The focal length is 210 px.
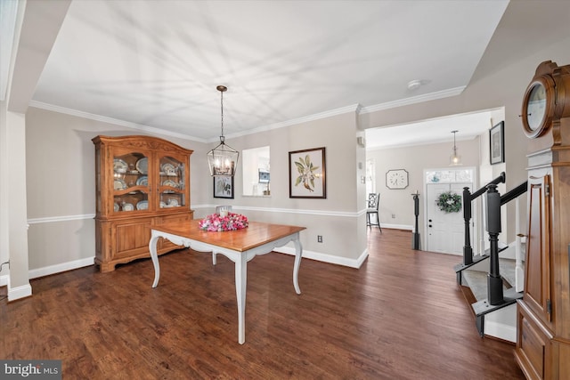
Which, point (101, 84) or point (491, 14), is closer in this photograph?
point (491, 14)

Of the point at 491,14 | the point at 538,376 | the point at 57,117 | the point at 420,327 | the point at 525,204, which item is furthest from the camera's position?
the point at 57,117

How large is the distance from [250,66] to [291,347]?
8.36 feet

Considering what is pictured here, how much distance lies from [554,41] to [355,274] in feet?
10.6

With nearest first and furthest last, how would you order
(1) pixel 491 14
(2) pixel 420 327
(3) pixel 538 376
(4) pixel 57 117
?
(3) pixel 538 376 → (1) pixel 491 14 → (2) pixel 420 327 → (4) pixel 57 117

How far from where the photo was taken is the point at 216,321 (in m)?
1.94

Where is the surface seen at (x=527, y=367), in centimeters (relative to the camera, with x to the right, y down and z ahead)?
(150, 110, 128)

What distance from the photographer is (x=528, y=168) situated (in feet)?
4.41

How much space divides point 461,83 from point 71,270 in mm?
5883

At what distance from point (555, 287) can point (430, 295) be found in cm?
147

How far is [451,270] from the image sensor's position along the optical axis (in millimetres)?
3043

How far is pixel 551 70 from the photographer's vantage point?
1141 mm

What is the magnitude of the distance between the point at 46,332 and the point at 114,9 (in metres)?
2.65

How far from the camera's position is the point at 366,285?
2.64 metres

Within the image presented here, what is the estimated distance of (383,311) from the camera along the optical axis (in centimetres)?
209

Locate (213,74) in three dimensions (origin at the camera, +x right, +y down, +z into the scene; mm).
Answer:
(-763, -1233, 2201)

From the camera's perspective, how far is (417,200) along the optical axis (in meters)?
4.54

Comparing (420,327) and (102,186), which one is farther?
(102,186)

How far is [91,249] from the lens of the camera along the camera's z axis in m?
3.35

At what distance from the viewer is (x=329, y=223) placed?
3420mm

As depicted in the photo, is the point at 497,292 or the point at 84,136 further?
the point at 84,136

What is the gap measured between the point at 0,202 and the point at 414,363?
4.76 meters

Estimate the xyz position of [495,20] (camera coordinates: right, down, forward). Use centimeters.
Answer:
(154, -124, 151)
